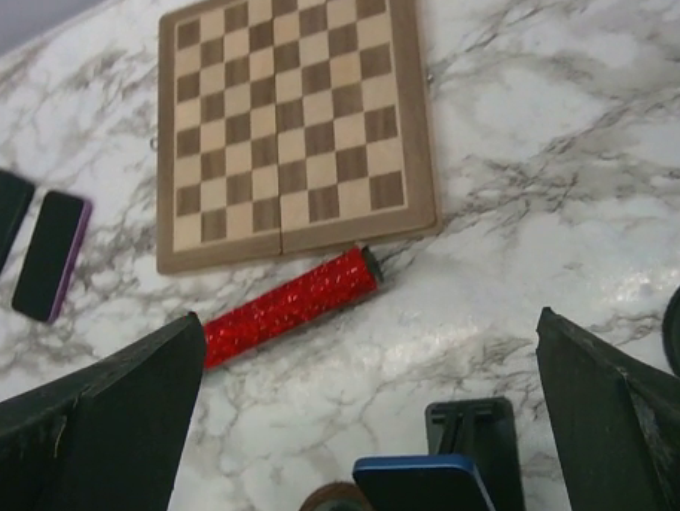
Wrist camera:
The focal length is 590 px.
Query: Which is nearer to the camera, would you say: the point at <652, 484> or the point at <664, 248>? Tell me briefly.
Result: The point at <652, 484>.
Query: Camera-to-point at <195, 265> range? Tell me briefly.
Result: It's about 57.1 cm away.
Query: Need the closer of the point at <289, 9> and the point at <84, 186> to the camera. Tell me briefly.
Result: The point at <289, 9> is closer to the camera.
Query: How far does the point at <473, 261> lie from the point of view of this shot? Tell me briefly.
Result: Looks like 47.9 cm.
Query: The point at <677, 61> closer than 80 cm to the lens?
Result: Yes
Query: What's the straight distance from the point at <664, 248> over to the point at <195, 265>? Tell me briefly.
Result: The distance is about 41.0 cm.
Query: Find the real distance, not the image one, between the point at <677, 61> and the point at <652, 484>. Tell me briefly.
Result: About 45.7 cm apart.
